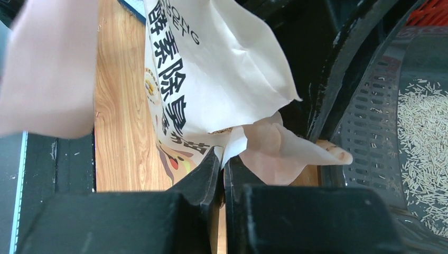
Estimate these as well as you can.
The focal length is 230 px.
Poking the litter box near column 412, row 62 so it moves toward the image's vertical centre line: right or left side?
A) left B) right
B
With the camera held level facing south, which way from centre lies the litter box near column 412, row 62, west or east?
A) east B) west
B
